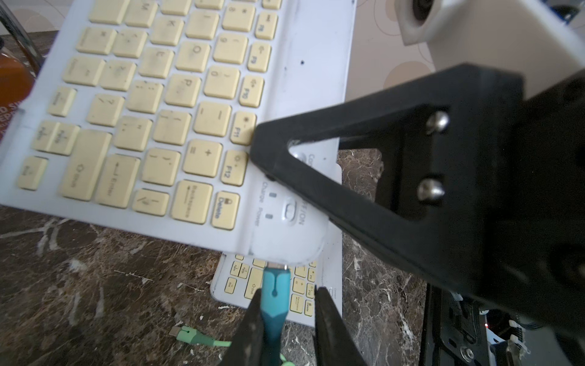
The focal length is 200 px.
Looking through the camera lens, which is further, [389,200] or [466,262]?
[389,200]

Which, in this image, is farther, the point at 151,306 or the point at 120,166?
the point at 151,306

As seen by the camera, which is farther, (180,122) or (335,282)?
(335,282)

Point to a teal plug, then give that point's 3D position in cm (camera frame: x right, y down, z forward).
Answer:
[276,292], at (-0.5, 3.7, 7.5)

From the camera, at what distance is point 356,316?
0.244 metres

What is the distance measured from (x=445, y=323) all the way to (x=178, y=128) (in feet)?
1.193

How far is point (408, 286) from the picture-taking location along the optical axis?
0.292m

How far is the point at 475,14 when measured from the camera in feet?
0.282

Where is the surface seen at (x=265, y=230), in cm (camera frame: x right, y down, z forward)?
(-1.0, 1.7, 7.9)

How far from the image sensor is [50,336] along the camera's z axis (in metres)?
0.158

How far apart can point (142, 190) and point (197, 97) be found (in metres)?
0.044

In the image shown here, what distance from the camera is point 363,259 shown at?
292mm

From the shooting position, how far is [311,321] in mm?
221

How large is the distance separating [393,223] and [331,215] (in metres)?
0.020

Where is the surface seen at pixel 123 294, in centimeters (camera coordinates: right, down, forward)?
(-15.1, 9.5, 18.6)

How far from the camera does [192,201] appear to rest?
0.081 metres

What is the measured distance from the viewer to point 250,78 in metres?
0.091

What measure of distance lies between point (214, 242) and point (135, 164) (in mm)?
45
